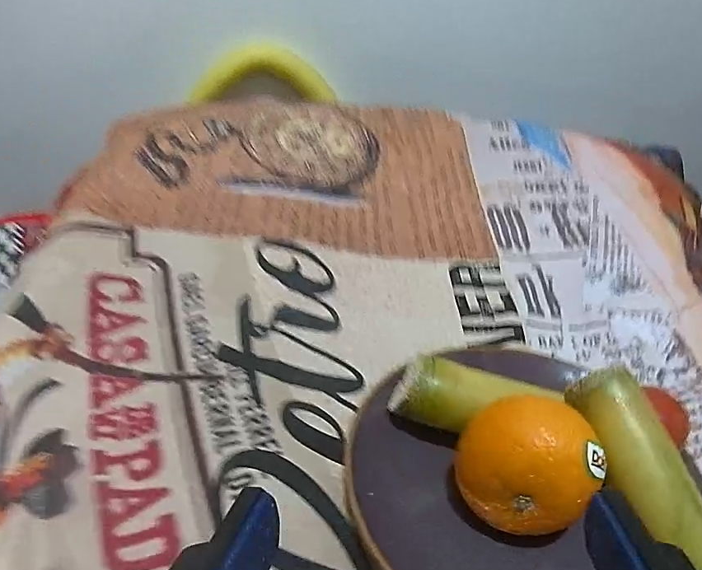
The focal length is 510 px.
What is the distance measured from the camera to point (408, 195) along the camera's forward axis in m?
0.436

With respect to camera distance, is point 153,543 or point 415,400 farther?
point 415,400

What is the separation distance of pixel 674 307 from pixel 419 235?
0.685 ft

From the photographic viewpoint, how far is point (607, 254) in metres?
0.380

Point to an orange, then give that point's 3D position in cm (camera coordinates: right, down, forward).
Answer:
(524, 466), at (6.6, 6.9, 17.8)

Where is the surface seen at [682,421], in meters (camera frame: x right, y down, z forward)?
(0.171, 0.067, 0.216)

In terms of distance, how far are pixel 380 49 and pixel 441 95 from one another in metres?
0.203

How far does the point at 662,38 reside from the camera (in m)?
1.105

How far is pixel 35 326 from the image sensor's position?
0.256 metres

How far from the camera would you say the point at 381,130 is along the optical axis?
49.3cm

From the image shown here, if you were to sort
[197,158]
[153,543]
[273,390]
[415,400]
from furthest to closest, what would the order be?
[197,158] → [273,390] → [415,400] → [153,543]

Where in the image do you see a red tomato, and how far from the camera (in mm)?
[672,408], 217 mm

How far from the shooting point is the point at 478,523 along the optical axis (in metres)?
0.204

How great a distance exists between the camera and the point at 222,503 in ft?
0.671

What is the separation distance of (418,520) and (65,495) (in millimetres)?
164

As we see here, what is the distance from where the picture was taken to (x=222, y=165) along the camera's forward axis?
0.402m

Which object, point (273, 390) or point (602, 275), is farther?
point (602, 275)

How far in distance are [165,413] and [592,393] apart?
210mm

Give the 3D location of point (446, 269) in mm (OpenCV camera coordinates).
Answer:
(71, -12, 373)
